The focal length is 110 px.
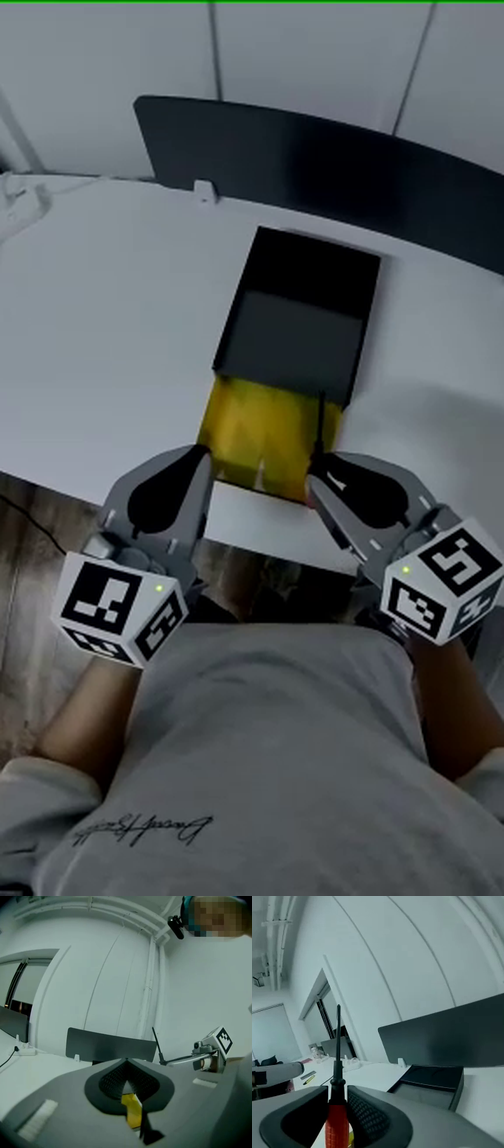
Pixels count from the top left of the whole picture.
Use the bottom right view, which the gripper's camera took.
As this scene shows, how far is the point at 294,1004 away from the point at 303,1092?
129.52 inches

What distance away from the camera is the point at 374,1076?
0.62 meters

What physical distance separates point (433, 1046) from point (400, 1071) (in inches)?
8.86

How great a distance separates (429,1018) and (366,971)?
20.58 inches

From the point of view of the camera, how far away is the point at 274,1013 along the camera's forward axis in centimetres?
203.7

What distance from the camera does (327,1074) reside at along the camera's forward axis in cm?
81.5

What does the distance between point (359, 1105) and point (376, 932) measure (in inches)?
32.45

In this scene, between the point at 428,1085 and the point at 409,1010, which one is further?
the point at 409,1010

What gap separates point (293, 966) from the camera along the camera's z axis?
1.77m

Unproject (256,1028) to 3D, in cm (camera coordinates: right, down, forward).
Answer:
(-287.7, 9.3, 165.8)

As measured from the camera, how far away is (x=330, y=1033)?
5.618 ft

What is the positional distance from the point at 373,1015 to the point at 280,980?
2766mm

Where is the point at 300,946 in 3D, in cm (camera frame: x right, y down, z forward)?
(-109.5, -124.0, 129.8)

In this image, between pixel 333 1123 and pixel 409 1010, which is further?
pixel 409 1010

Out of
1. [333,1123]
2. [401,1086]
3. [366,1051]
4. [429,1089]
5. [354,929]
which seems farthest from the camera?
[366,1051]

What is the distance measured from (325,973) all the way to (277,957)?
61.35 inches

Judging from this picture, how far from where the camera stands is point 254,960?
156.8 centimetres

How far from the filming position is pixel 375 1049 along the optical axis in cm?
92.2

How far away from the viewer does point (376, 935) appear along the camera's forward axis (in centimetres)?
62.6

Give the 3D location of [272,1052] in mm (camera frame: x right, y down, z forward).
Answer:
(-2492, 739, 1821)

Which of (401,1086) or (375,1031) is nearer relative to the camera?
(401,1086)

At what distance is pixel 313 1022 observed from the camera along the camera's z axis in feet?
6.80

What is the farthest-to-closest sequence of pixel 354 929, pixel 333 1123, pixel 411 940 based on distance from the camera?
pixel 354 929, pixel 411 940, pixel 333 1123
